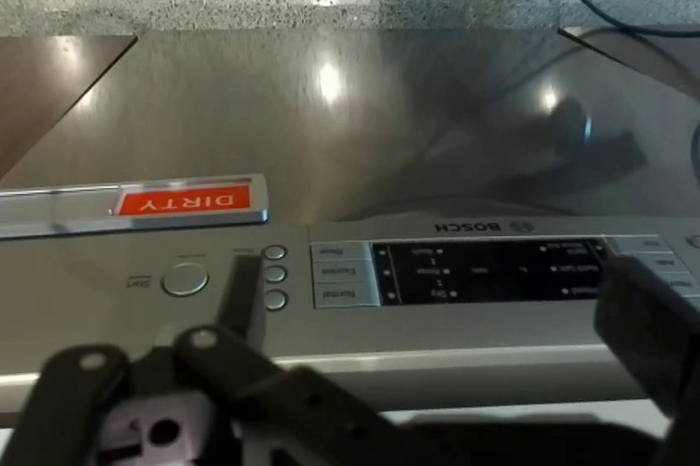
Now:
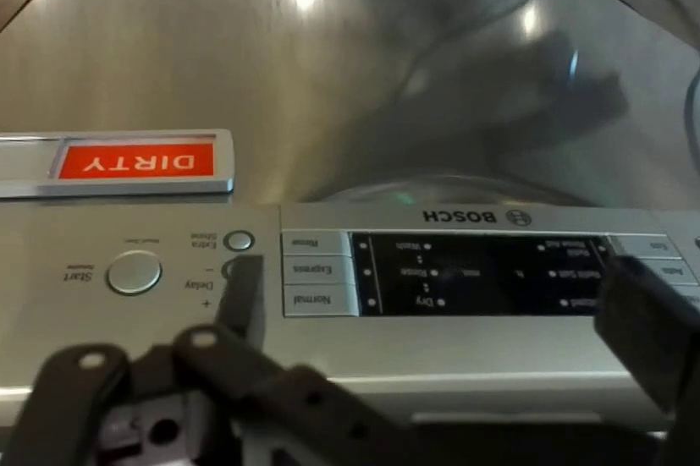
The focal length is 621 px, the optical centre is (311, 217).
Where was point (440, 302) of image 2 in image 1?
[453, 293]
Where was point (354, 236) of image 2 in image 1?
[374, 245]
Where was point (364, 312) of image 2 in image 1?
[385, 303]
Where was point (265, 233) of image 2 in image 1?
[296, 245]
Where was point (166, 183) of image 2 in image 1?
[209, 215]
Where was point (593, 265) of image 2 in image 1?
[591, 261]
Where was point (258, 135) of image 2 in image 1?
[288, 180]
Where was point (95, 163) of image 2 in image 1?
[148, 204]
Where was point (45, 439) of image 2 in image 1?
on the gripper
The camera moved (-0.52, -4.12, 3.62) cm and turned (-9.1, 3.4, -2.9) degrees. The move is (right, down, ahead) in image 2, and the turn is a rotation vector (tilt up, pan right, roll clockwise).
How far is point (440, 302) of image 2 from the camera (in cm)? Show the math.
In image 1: (453, 293)
Lens distortion: small
Without the rotation = (453, 293) rotated by (9.1, -3.4, 2.9) degrees = (412, 200)
Parallax in y = 200 - 302 = -102 px
Pixels from centre = 200 - 217 = -17 px
Depth = (focal length * move down - pixels from centre * move ahead) / parallax = (621 * (-4.12) - (-17) * 3.62) / (-102) = (-2558.52 - (-61.54)) / (-102) = -2496.98 / (-102) = 24.5 cm
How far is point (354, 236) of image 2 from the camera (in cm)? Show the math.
In image 1: (374, 245)
Lens distortion: small
Without the rotation = (374, 245) rotated by (9.1, -3.4, 2.9) degrees = (338, 148)
Parallax in y = 148 - 236 = -88 px
Pixels from centre = 148 - 217 = -69 px
Depth = (focal length * move down - pixels from centre * move ahead) / parallax = (621 * (-4.12) - (-69) * 3.62) / (-88) = (-2558.52 - (-249.78)) / (-88) = -2308.74 / (-88) = 26.2 cm
